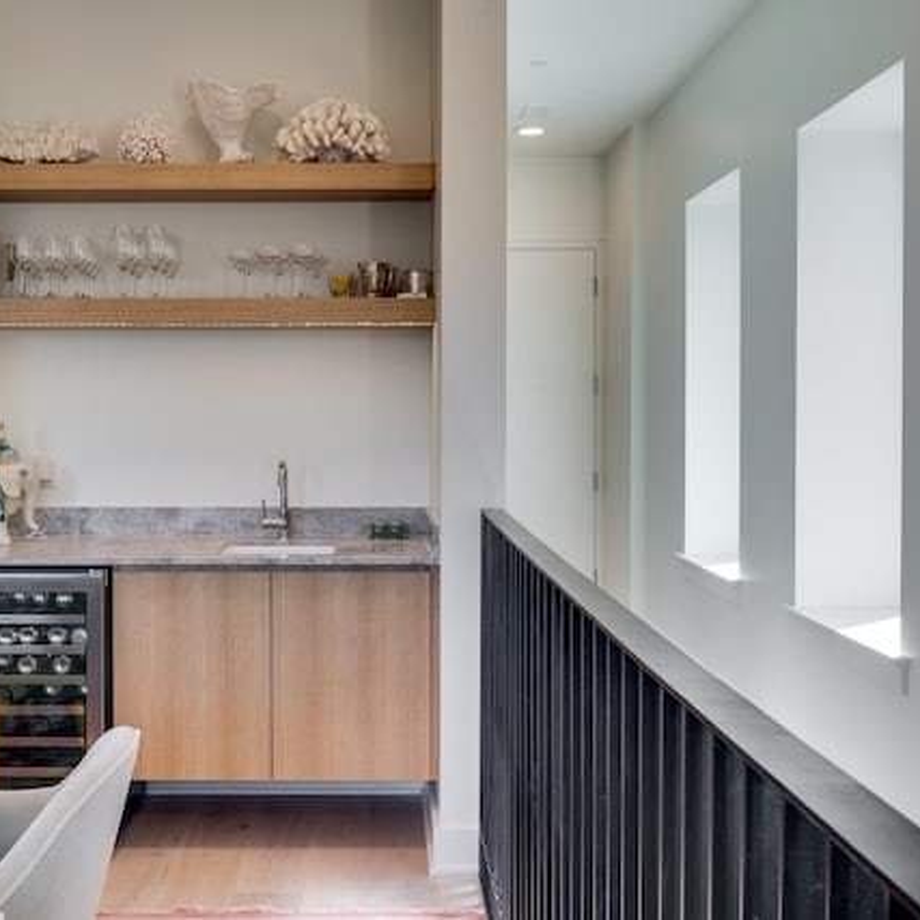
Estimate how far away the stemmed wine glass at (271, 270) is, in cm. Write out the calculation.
Opposite edges: (271, 245), (271, 296)
Actual size ≈ 16.5 cm
Size in the image = 296 - 245 = 51 px
Focal length ≈ 1050 px
Depth = focal length · actual size / size in the image = 1050 · 16.5 / 51 = 339.7 cm
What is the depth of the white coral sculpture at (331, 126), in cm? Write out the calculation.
Opposite edges: (273, 140), (388, 139)
Actual size ≈ 35.4 cm
Size in the image = √((388 - 273)² + (140 - 139)²) = 115 px
Depth = focal length · actual size / size in the image = 1050 · 35.4 / 115 = 323.2 cm
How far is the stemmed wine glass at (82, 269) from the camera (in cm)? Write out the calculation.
Opposite edges: (79, 234), (90, 296)
Actual size ≈ 20.1 cm
Size in the image = √((90 - 79)² + (296 - 234)²) = 63 px
Depth = focal length · actual size / size in the image = 1050 · 20.1 / 63 = 335.0 cm
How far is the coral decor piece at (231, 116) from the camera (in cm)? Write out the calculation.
Opposite edges: (189, 96), (275, 96)
Actual size ≈ 27.3 cm
Size in the image = 275 - 189 = 86 px
Depth = focal length · actual size / size in the image = 1050 · 27.3 / 86 = 333.3 cm
